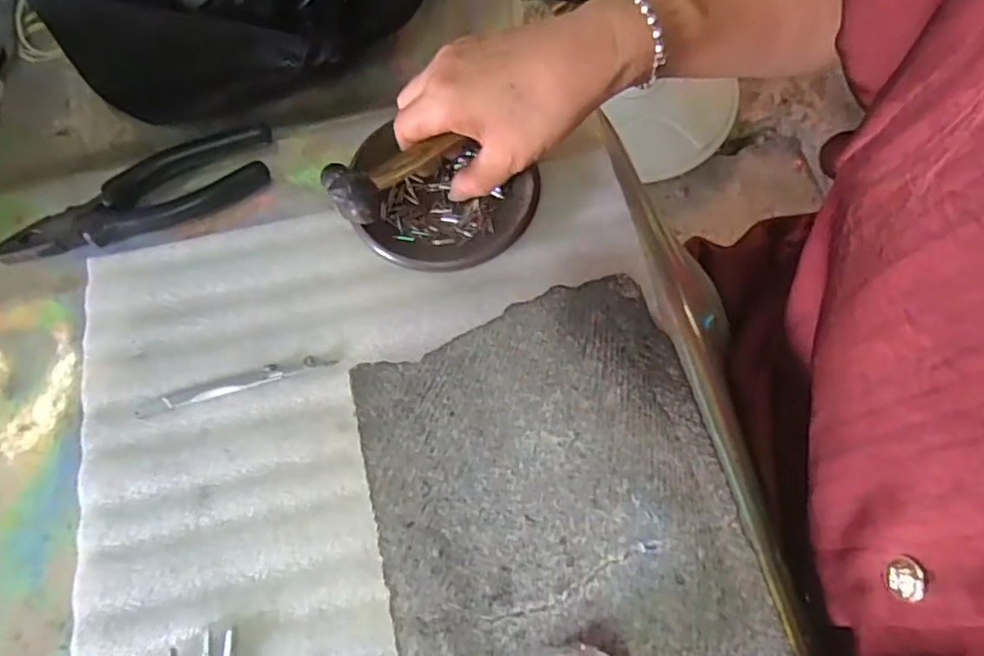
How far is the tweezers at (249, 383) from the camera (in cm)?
34.3
